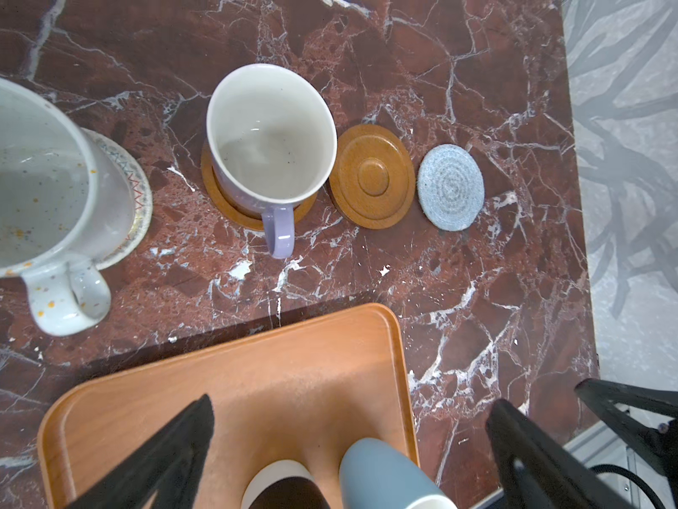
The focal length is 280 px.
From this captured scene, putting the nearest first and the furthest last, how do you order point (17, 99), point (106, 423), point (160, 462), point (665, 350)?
point (160, 462) → point (17, 99) → point (106, 423) → point (665, 350)

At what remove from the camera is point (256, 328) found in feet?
0.92

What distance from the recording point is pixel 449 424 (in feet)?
1.19

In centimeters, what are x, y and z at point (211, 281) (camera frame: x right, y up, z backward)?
(-11.6, -2.3, -26.6)

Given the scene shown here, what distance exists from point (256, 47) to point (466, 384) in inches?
17.35

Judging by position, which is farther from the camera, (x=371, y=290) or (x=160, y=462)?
(x=371, y=290)

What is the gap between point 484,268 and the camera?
390 millimetres

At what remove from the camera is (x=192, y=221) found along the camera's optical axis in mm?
261

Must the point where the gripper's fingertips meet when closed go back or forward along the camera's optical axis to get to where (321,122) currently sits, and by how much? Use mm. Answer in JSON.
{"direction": "forward", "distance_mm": 123}

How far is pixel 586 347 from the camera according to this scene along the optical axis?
47.3 cm

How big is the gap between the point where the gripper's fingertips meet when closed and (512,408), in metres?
0.05

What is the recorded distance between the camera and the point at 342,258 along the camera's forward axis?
314 millimetres

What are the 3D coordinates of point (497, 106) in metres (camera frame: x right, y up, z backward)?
(0.232, 0.202, -0.406)

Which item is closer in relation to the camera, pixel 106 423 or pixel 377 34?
pixel 106 423

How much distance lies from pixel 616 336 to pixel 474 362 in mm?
365

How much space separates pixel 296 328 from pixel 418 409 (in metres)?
0.18

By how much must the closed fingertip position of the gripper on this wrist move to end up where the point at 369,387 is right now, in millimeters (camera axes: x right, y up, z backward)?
(32, -88, -224)

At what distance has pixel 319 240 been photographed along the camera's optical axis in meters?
0.30

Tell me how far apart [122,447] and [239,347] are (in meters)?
0.11

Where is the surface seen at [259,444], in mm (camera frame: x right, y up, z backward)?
(-75, -169, -275)

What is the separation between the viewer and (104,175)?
0.543ft

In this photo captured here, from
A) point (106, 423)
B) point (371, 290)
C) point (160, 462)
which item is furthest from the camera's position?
point (371, 290)

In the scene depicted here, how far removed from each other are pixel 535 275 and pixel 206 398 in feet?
1.58

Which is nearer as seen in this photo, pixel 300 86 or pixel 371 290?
pixel 300 86

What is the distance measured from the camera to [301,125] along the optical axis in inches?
9.45

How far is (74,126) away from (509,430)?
228 millimetres

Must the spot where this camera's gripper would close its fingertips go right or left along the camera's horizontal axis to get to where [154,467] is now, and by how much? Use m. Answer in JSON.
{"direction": "left", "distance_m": 0.047}
